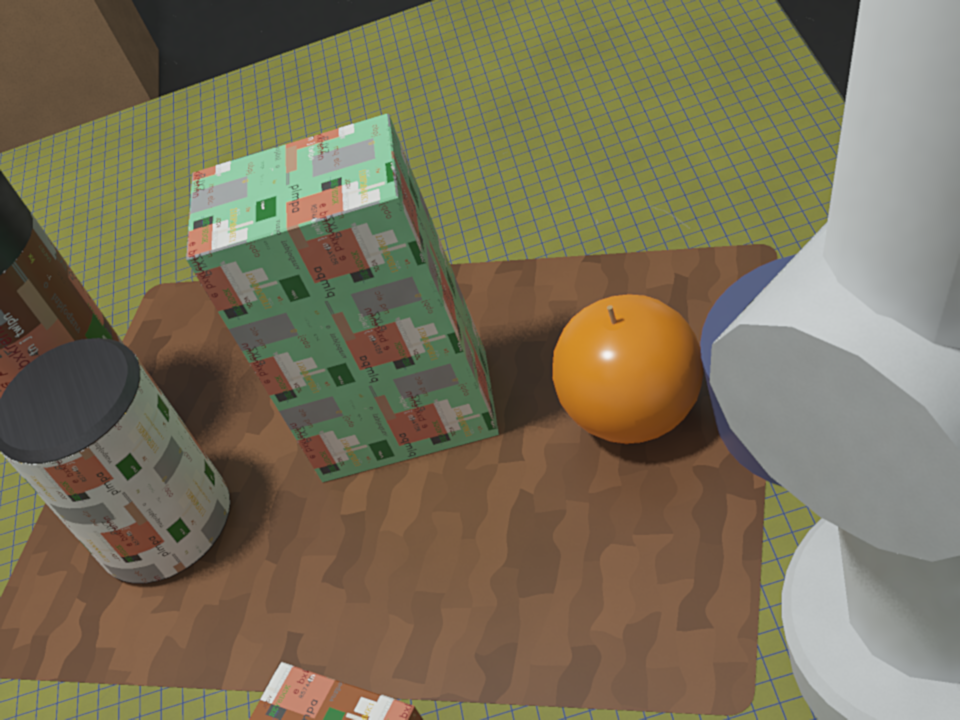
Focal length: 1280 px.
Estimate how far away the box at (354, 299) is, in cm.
60.9
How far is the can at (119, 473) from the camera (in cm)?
62.5
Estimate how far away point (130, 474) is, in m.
0.588
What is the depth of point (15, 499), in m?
0.711
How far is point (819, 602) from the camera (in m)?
0.499
